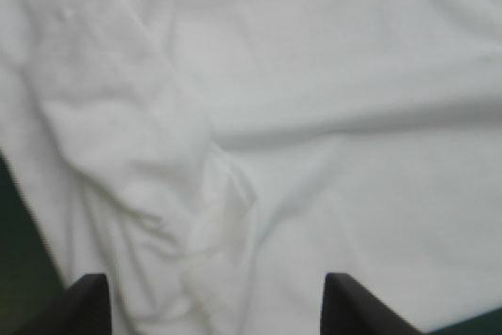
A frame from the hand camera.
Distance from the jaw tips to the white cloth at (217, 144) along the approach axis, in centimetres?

Estimated 12.2 centimetres.

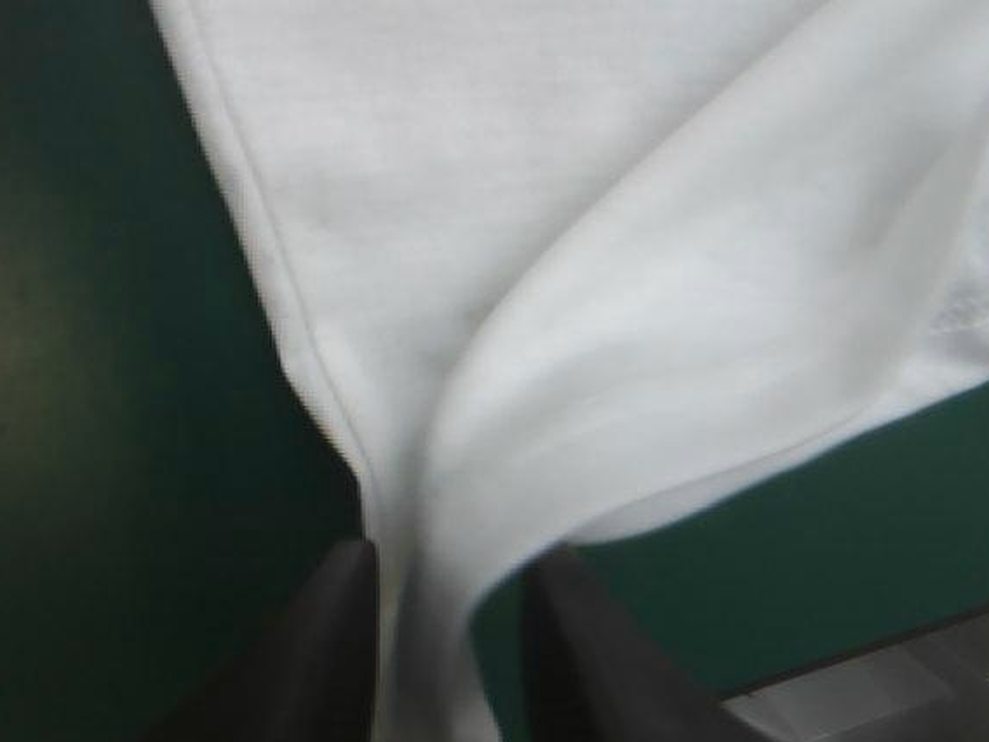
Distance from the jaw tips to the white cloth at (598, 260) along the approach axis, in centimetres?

Estimated 4.0 centimetres.

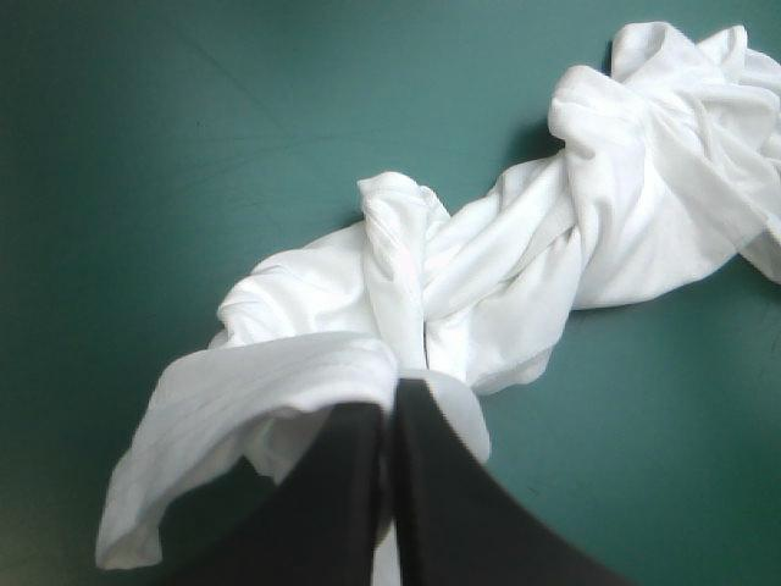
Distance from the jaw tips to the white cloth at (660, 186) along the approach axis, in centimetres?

Estimated 21.6 centimetres.

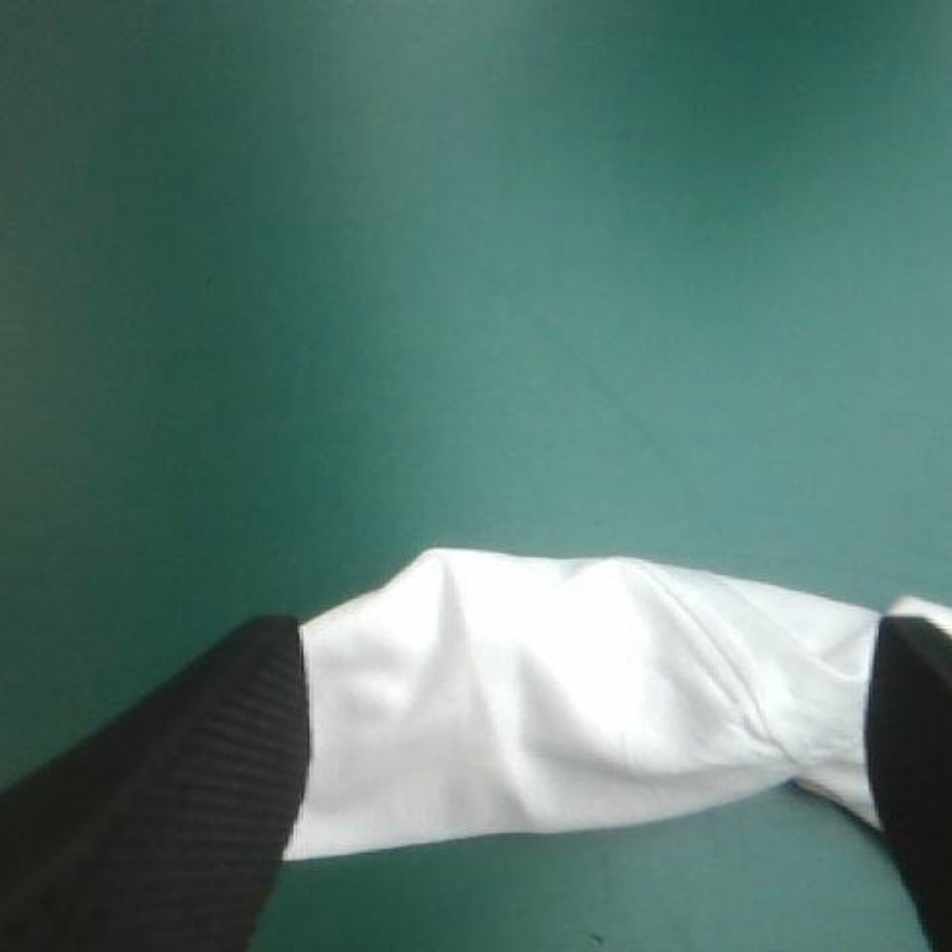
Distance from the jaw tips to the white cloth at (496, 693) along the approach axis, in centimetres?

Estimated 16.4 centimetres.

